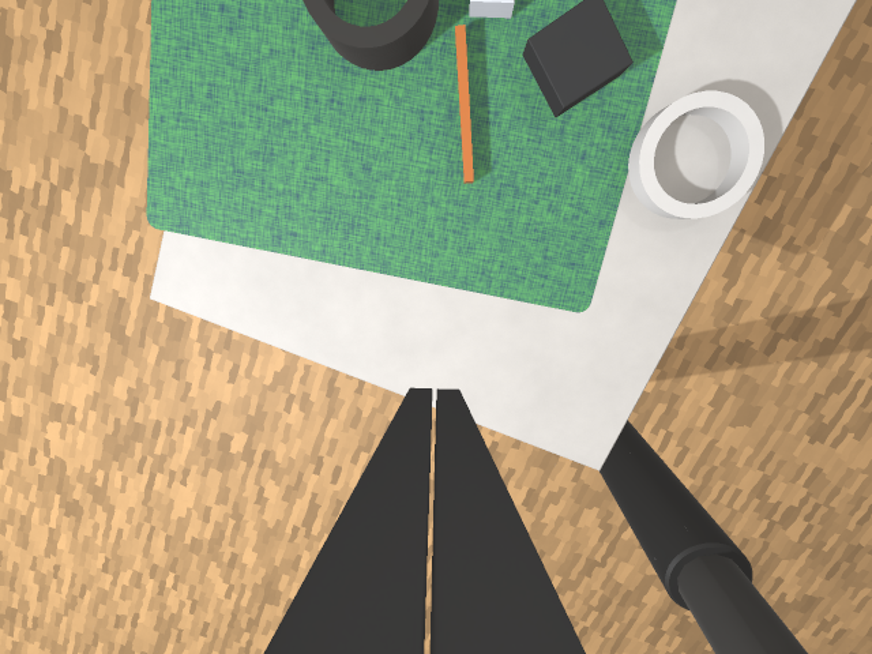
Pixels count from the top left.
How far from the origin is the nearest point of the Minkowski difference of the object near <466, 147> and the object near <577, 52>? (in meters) 0.05
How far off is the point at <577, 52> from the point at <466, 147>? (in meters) 0.11
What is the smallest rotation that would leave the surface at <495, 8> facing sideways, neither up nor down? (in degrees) 1
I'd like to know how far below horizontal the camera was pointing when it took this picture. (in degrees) 76
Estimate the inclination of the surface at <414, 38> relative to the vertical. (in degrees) 0
